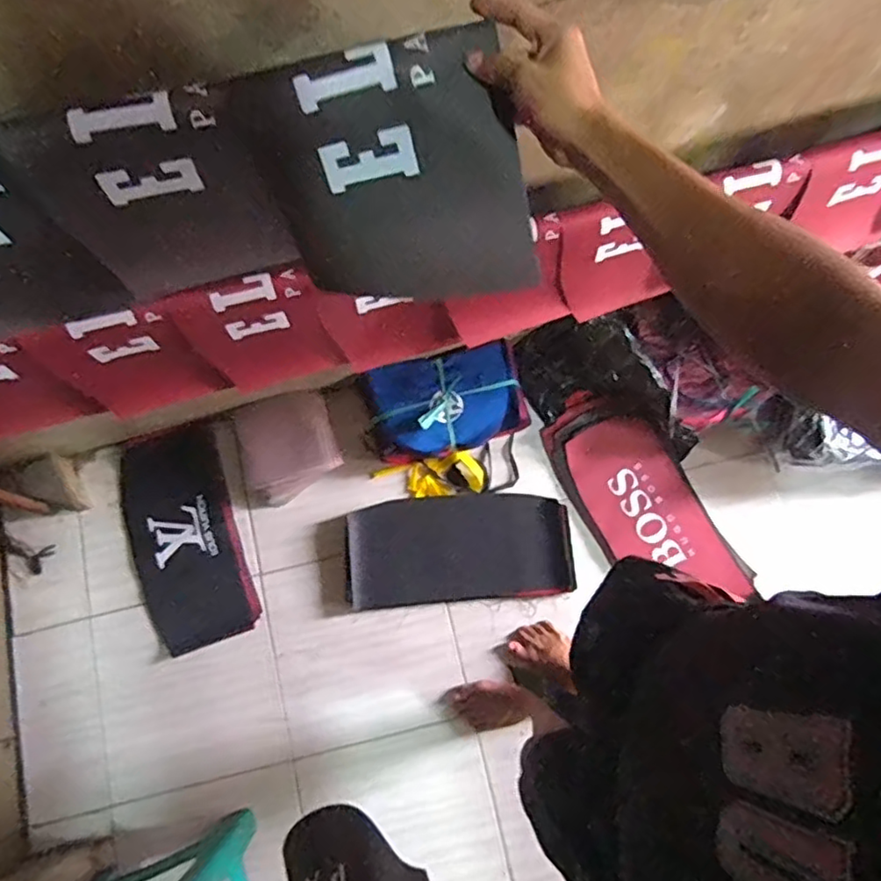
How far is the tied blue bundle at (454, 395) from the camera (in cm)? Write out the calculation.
Edges: (369, 431), (521, 397)
Actual size ≈ 35.6 cm
Apparent size = sqrt((521 - 369)^2 + (431 - 397)^2) = 156 px
Focal length ≈ 630 px
Depth = focal length * actual size / apparent size = 630 * 35.6 / 156 = 143.8 cm
